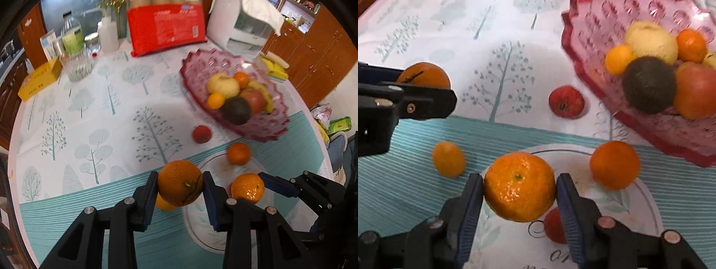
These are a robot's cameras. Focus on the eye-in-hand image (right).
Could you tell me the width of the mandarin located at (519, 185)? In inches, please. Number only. 1.4
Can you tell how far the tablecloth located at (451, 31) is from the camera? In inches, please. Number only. 13.5
